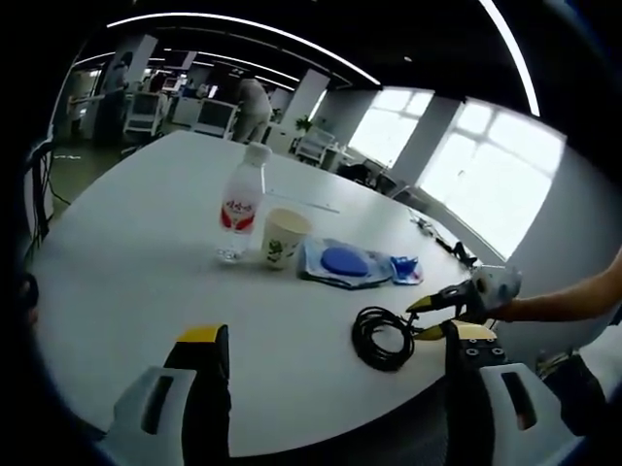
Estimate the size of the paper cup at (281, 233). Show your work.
Real size ≈ 9.1 cm
Endpoints: (265, 259), (295, 212)
Apparent size = √((295 - 265)² + (259 - 212)²) = 56 px
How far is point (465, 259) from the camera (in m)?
1.025
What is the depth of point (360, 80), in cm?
398.0
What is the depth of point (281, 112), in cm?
470.8
